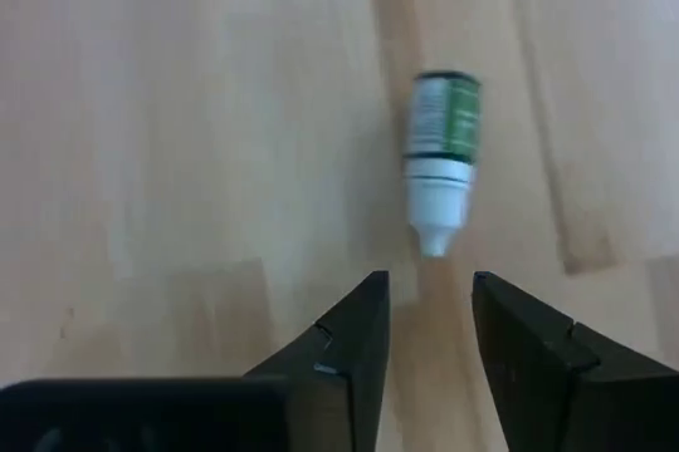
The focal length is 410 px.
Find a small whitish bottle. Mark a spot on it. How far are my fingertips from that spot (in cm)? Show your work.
Where the fingertips would meet: at (439, 293), depth ≈ 10.9 cm
Small whitish bottle: at (445, 108), depth ≈ 10.3 cm
Forward = object depth - fingertip depth = 10.3 - 10.9 = -0.6 cm
Right of the fingertips ≈ 0.1 cm
Down from the fingertips ≈ -4.8 cm
Total distance = √(forward² + right² + down²) = √((-0.6)² + 0.1² + (-4.8)²) = 4.8 cm
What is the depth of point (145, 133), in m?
0.118
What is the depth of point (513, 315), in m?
0.083
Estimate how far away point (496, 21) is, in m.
0.125
